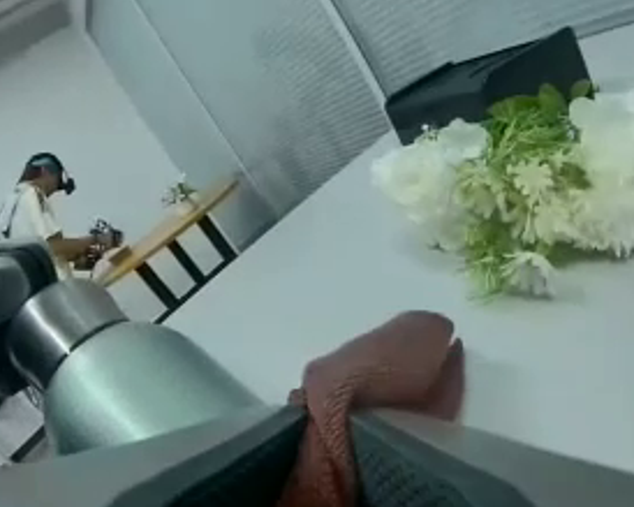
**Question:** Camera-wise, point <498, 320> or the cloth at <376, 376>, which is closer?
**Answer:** The cloth at <376, 376>.

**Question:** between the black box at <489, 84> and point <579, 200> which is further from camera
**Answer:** The black box at <489, 84>.

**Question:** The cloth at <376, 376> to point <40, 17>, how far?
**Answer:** 367.7 centimeters.

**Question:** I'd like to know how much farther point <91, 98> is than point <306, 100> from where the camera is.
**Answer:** 116.8 centimeters.

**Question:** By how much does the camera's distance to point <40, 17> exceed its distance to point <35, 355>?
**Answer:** 201.5 centimeters.

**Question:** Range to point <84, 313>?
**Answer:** 12.8 centimeters.

